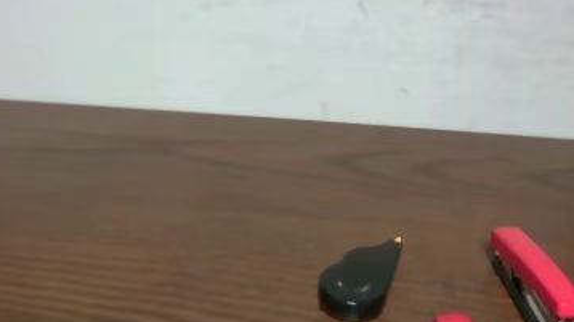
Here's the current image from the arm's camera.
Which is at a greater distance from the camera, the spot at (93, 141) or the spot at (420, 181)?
spot at (93, 141)
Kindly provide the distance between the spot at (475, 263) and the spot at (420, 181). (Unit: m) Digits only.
0.127
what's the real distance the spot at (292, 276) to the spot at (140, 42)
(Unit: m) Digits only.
0.365
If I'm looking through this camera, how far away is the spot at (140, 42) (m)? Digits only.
0.613
